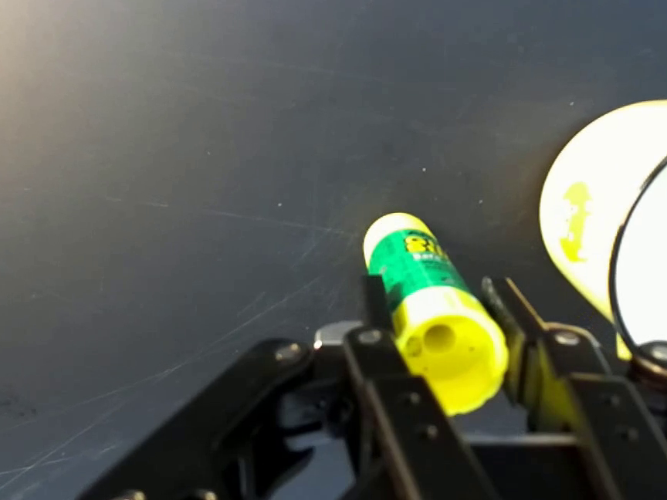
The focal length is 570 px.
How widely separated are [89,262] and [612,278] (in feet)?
0.710

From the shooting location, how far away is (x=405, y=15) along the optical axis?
228 millimetres

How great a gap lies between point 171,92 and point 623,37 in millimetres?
186

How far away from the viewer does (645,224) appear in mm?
240

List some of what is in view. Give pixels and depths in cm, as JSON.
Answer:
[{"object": "cup", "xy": [594, 202], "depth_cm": 18.8}, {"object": "slim glue stick", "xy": [416, 268], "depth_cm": 17.5}]

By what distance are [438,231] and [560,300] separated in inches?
2.61

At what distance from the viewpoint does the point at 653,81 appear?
0.763ft

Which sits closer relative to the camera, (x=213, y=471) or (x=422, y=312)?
(x=213, y=471)

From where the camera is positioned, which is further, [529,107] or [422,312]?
[529,107]

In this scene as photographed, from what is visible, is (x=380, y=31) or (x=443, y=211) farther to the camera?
(x=443, y=211)

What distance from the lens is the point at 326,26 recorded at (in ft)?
0.755

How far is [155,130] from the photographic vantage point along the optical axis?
244 millimetres

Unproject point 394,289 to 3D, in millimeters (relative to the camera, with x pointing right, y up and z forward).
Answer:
(18, -12, 170)

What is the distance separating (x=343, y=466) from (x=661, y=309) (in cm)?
16.9

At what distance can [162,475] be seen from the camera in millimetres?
86

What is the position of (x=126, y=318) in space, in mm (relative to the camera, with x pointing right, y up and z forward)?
(-98, -32, 269)

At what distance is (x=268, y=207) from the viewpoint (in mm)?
252

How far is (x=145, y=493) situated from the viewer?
82 millimetres
